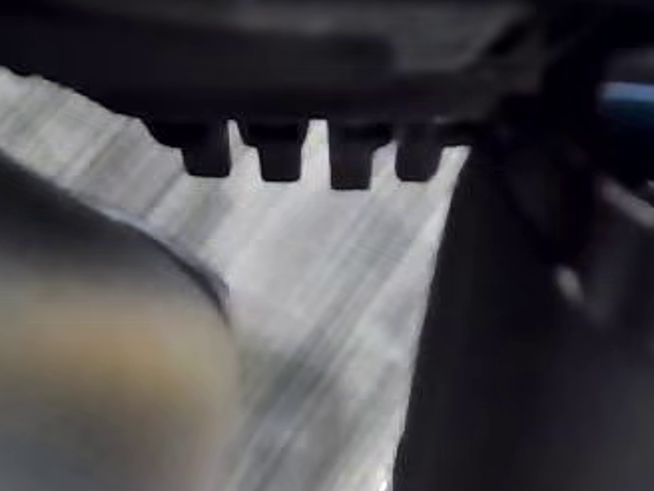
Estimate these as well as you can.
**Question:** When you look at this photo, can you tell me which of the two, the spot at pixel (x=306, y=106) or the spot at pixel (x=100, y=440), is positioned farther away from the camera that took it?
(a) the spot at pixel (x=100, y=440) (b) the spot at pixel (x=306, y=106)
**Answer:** a

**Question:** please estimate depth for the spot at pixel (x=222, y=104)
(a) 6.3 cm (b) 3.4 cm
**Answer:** a

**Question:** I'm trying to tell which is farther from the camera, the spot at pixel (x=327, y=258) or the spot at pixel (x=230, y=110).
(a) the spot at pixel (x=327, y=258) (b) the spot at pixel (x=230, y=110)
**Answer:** a

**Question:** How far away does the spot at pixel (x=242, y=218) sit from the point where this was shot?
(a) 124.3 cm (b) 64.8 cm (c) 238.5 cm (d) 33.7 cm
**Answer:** b

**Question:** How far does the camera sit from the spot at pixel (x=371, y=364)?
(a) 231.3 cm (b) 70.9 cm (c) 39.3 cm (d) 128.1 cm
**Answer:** b

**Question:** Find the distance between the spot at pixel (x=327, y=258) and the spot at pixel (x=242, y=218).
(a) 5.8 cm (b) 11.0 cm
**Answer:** b

